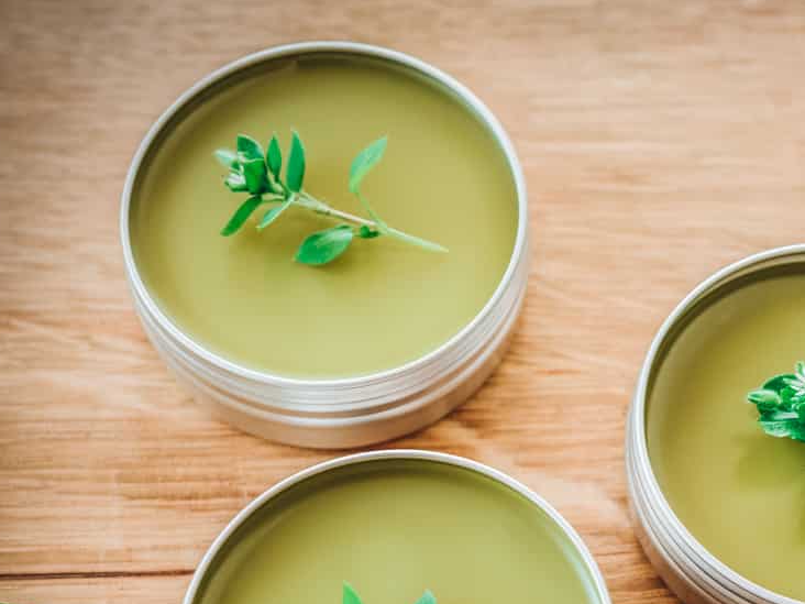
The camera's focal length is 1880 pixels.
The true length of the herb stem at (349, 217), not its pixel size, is 1.2 inches.
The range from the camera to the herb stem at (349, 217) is 12.4 inches.
